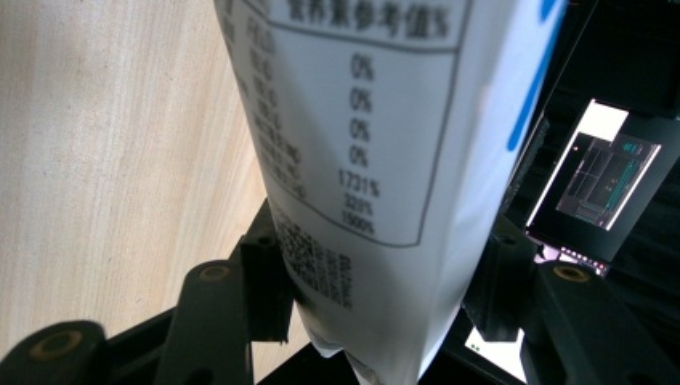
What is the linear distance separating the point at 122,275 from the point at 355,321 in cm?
18.3

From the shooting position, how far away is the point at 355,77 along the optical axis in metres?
0.04

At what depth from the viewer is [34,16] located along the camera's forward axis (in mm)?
126

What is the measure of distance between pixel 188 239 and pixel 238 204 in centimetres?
4.4

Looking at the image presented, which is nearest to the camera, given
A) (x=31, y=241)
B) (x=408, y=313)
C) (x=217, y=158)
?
(x=408, y=313)

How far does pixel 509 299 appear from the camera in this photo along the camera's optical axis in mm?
79

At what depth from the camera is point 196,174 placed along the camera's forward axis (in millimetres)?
215

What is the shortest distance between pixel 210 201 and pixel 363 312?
0.19m

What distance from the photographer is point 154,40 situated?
0.16 meters

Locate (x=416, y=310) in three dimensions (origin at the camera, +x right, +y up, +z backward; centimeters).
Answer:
(1.4, -2.2, -6.6)

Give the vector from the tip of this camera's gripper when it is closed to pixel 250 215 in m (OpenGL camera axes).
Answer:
(-0.079, -0.012, -0.164)

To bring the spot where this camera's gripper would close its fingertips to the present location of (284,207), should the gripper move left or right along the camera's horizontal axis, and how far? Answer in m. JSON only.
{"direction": "left", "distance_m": 0.019}

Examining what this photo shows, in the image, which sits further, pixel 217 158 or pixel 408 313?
pixel 217 158

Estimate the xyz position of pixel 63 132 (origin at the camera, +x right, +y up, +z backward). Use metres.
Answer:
(-0.118, 0.025, -0.147)

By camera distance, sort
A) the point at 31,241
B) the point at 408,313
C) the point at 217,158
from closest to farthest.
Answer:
1. the point at 408,313
2. the point at 31,241
3. the point at 217,158

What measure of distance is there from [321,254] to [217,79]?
0.17 metres

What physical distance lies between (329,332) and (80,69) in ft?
0.48

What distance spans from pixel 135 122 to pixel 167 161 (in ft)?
0.10

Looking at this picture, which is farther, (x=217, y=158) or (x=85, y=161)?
(x=217, y=158)

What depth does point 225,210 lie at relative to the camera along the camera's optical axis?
250 millimetres

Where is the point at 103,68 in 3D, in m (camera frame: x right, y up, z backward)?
(-0.102, 0.054, -0.150)

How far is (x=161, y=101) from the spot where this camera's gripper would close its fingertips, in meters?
0.13

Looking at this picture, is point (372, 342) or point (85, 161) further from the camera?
point (85, 161)

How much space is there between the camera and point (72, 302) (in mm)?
183

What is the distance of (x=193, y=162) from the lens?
0.21 m

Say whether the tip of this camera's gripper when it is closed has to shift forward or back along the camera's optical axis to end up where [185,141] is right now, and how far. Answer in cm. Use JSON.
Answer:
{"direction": "forward", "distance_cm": 8.6}

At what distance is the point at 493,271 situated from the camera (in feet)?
0.26
